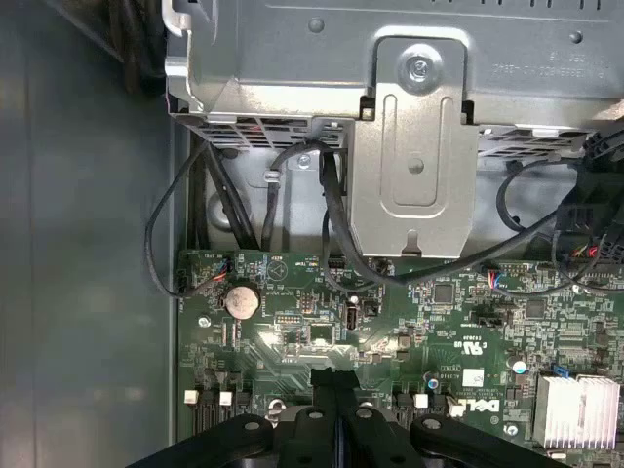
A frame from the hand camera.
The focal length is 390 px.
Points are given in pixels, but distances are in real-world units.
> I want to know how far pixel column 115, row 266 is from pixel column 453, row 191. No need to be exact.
143 millimeters.
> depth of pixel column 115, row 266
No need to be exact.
163 millimeters.
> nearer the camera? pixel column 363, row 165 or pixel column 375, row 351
Pixel column 363, row 165.
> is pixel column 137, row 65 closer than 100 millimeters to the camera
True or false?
False.
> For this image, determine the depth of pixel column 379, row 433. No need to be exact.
101 millimeters.
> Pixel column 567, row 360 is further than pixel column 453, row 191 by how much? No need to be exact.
91 millimeters.
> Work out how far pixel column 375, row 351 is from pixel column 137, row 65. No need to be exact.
199 millimeters.
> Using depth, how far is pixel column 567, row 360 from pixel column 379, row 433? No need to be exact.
204 millimeters.
